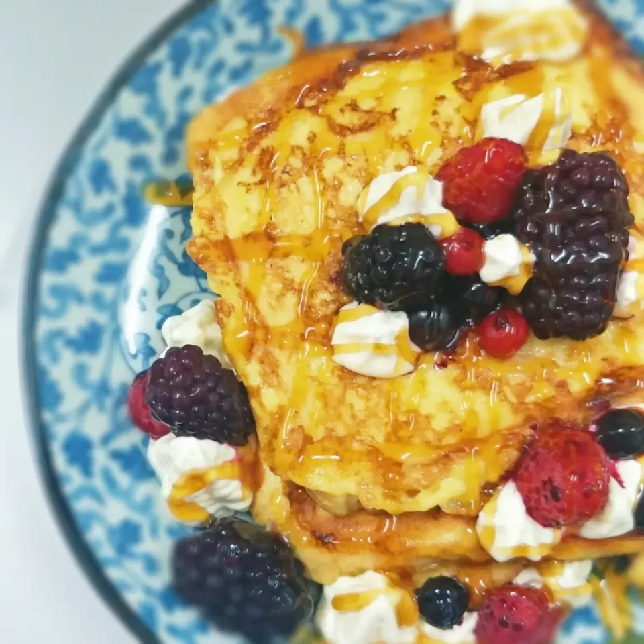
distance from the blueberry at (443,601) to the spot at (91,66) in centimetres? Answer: Roughly 13.4 cm
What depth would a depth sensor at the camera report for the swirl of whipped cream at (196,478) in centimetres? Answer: Roughly 19.5 cm
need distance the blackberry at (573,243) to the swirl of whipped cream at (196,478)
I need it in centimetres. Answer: Roughly 8.0 cm
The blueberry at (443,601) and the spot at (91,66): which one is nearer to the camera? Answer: The blueberry at (443,601)
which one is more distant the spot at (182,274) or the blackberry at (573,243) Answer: The spot at (182,274)
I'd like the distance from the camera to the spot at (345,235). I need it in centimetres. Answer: Roughly 18.9 cm
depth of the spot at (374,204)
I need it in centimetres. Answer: Roughly 18.1 cm
